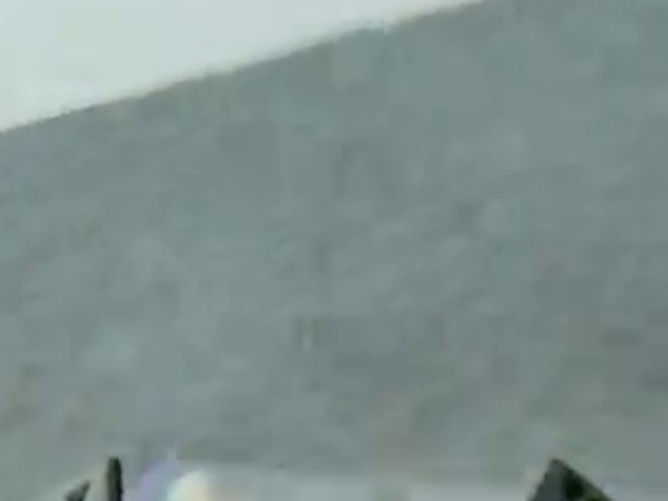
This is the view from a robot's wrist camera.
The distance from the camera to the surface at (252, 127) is 55.5 centimetres.
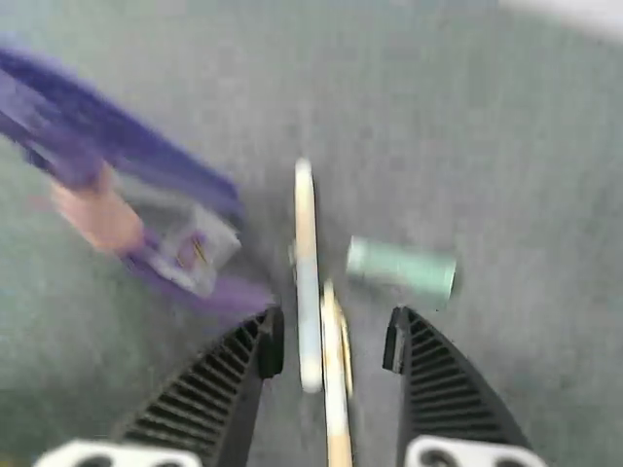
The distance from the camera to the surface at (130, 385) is 23.1 centimetres.
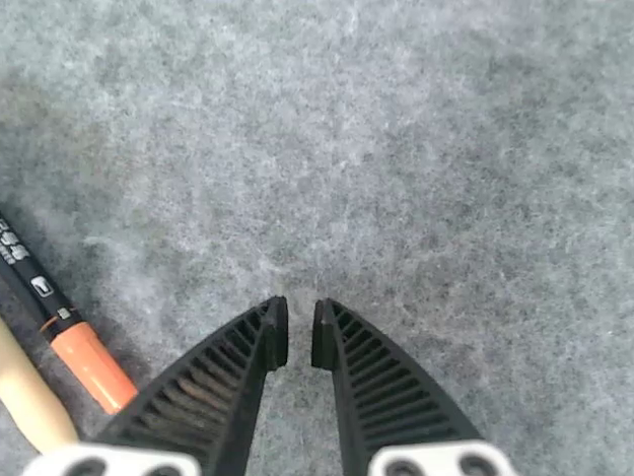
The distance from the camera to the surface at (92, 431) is 13.7 centimetres.
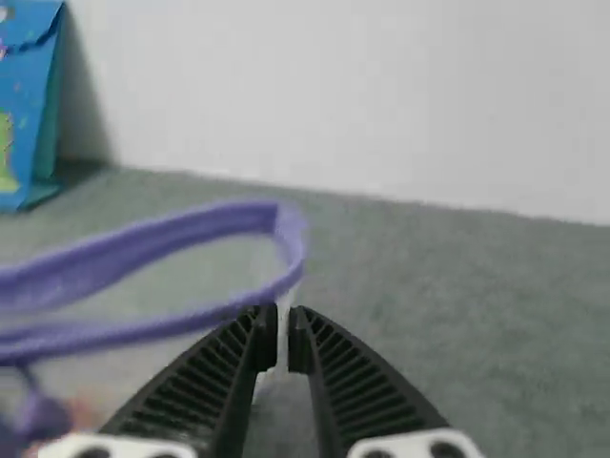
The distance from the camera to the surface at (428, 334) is 36.4 centimetres.
